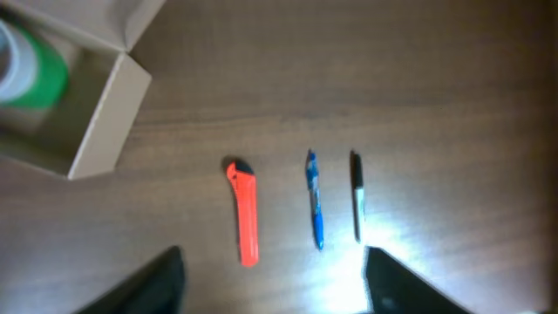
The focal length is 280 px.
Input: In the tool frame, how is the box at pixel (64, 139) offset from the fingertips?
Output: Left 27.2 cm, down 5.8 cm and forward 26.1 cm.
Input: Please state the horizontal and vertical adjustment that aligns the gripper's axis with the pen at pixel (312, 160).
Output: Right 5.0 cm and down 10.5 cm.
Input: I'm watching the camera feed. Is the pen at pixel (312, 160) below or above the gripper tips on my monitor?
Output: Above.
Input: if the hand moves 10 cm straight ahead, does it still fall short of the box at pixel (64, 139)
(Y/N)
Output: Y.
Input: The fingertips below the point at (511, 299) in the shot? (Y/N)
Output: N.
